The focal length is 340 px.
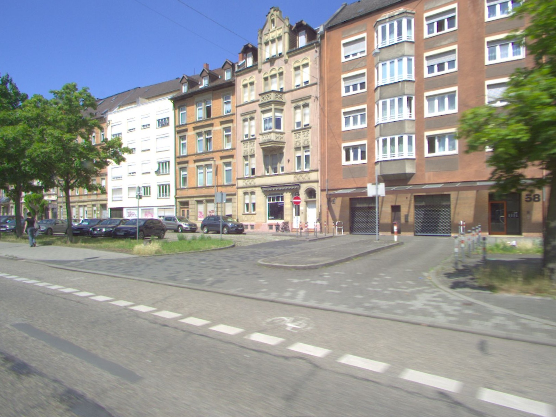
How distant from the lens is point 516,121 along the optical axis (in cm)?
595

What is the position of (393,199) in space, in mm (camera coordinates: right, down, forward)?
(8603, -625, 24944)

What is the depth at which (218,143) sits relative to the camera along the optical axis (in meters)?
36.8

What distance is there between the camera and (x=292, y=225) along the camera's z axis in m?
30.7

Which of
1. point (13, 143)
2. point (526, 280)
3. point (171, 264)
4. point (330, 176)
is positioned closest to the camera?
point (526, 280)

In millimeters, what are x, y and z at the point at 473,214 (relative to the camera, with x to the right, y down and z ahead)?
(12820, 364, 21664)

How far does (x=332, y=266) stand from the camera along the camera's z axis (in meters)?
10.8

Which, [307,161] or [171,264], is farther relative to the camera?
[307,161]

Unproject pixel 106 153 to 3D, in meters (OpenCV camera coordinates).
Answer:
(-9.51, -2.95, 19.72)

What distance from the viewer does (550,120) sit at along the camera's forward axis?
5390 mm

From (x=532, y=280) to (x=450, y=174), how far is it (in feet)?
57.0

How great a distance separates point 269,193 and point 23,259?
20.8 m

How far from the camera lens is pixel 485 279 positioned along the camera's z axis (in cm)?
716

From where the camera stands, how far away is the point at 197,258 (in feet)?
44.9

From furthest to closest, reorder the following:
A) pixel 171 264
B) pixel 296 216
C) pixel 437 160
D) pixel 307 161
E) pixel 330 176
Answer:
pixel 296 216
pixel 307 161
pixel 330 176
pixel 437 160
pixel 171 264

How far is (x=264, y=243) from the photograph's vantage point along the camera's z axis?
21.3 metres

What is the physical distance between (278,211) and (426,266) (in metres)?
28.5

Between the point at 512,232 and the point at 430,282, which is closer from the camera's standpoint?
the point at 430,282

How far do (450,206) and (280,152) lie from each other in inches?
600

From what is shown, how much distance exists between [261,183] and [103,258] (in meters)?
20.2

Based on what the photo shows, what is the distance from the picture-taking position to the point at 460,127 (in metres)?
6.04

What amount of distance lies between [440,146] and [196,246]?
17.6m

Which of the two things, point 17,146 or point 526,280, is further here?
point 17,146
